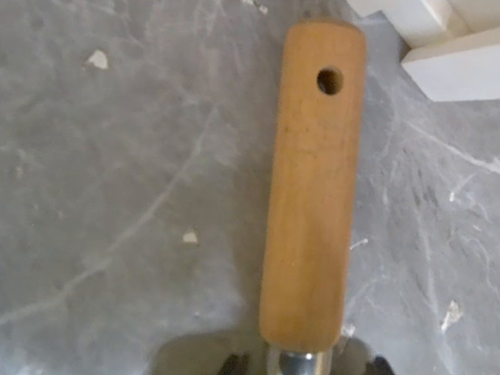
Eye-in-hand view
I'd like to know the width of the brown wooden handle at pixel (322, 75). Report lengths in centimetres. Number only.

2.2

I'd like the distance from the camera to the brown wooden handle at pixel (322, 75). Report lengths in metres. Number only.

0.106

